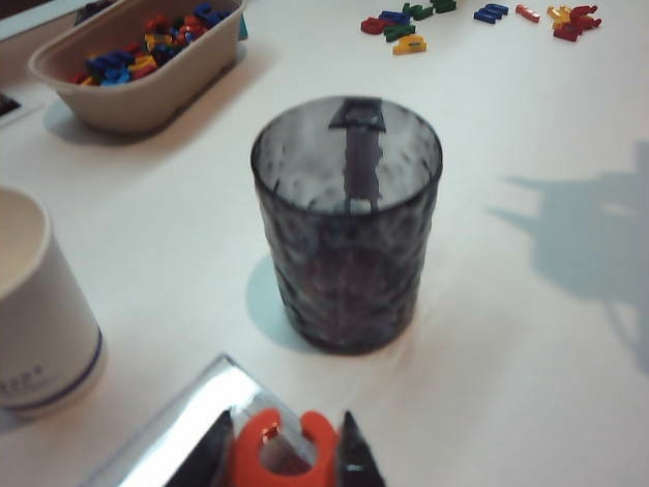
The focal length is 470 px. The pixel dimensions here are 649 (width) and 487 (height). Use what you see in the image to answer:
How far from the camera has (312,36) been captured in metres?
0.47

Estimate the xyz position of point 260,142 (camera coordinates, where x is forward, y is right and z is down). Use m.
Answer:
(0.193, -0.026, -0.041)

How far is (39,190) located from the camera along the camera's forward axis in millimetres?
330

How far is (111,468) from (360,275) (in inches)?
4.41

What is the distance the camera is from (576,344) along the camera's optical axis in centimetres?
23.1

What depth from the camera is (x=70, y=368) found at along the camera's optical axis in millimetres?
209

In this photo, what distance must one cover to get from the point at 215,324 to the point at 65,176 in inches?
7.06

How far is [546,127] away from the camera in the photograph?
1.149 ft

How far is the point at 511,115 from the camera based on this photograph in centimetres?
36.3

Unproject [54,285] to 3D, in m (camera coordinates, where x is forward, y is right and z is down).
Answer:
(0.183, -0.104, 0.016)

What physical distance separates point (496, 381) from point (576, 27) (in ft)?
1.27

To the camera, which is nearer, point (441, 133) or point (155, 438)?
point (155, 438)

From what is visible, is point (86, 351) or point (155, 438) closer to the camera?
point (155, 438)

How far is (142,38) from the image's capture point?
1.430 ft

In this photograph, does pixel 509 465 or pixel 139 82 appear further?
pixel 139 82

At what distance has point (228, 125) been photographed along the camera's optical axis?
0.37 meters

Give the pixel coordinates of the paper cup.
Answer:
[33,306]

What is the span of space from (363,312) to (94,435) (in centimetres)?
13.3
